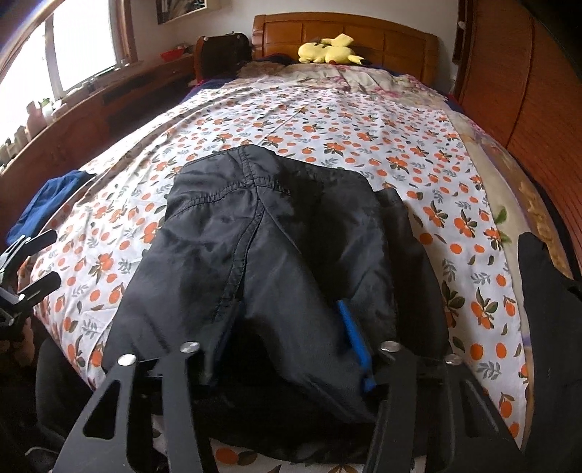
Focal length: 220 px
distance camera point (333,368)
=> 8.7 centimeters
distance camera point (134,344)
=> 11.3 centimeters
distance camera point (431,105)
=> 79.8 centimeters
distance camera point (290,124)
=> 53.3 centimeters
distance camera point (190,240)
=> 18.7 centimeters
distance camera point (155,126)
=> 64.6 centimeters
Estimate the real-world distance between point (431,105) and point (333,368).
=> 126.5 centimeters
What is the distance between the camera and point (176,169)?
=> 41.4 centimeters
